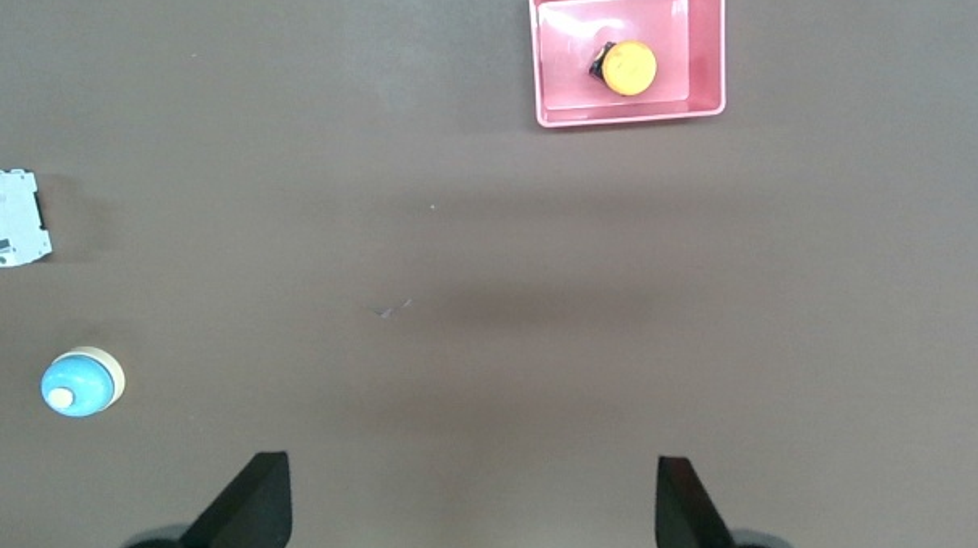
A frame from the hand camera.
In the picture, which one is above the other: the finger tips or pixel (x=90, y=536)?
the finger tips
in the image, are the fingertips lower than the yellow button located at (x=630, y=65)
yes
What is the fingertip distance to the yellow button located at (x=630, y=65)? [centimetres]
36.0
